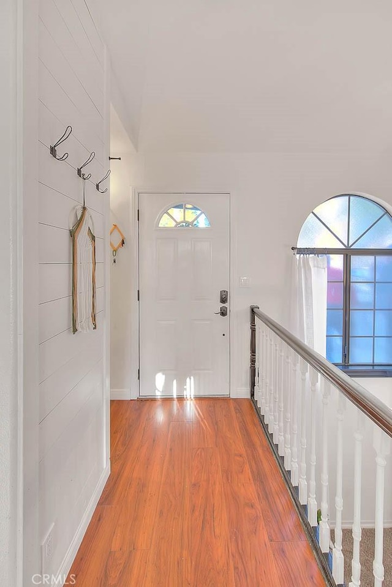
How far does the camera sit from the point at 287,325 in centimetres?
335

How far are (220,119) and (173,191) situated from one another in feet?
2.44

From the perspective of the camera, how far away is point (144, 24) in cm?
186

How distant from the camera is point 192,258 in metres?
3.32

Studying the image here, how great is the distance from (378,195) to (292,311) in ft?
4.53

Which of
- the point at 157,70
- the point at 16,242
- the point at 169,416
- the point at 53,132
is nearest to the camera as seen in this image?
the point at 16,242

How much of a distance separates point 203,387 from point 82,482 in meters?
1.82

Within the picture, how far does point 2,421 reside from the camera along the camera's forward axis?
100 cm

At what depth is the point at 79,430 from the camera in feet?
5.29

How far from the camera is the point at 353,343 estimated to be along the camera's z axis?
3.53m

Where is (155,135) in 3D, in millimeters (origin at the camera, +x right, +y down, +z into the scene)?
(-353, -1371, 3066)

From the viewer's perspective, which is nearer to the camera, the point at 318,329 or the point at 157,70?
the point at 157,70

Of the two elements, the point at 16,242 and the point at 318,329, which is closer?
the point at 16,242

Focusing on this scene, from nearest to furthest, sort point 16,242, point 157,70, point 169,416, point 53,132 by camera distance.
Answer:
point 16,242, point 53,132, point 157,70, point 169,416

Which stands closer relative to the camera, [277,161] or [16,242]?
[16,242]

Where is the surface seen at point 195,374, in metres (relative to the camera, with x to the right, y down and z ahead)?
(0.00, 0.77, 3.37)

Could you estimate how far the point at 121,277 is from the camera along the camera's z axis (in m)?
3.31

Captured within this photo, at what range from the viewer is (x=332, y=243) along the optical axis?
347 cm

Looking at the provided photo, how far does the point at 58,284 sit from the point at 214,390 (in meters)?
2.36

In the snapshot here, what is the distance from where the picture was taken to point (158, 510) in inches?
71.1

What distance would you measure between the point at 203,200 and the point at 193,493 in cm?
240

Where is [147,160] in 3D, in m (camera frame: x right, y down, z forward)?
(-0.44, -1.23, 3.26)

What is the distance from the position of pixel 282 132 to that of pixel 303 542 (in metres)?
2.90
